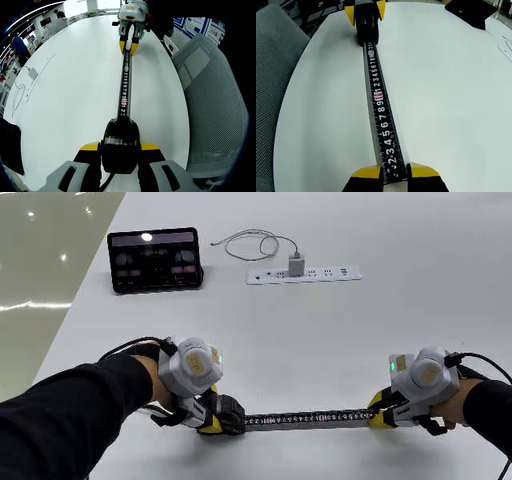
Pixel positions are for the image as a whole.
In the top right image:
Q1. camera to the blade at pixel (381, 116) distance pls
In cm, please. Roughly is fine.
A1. 15 centimeters or so.

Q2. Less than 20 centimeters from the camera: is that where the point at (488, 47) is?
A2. no

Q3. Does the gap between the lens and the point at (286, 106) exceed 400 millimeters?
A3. no

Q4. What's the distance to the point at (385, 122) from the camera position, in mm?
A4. It's about 141 millimeters away.

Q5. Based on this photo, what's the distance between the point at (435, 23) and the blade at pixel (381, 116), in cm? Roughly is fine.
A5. Roughly 36 centimeters.

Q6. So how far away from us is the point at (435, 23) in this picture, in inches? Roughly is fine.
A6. The camera is 13 inches from the point at (435, 23).

